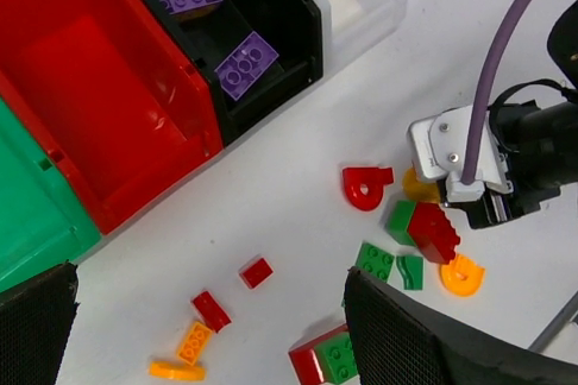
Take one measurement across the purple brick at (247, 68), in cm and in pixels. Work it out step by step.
Actual size ~ 3.1 cm
Edges: (232, 52), (257, 78)
Apparent size = sqrt((257 - 232)**2 + (78 - 52)**2) = 36 px
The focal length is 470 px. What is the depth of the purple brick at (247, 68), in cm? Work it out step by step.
Distance from the camera = focal length * actual size / apparent size = 470 * 3.1 / 36 = 40.5 cm
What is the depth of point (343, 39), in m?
0.417
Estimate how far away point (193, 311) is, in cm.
38.6
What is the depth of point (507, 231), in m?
0.485
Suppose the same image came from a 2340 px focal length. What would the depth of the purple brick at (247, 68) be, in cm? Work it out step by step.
Distance from the camera = focal length * actual size / apparent size = 2340 * 3.1 / 36 = 201.5 cm
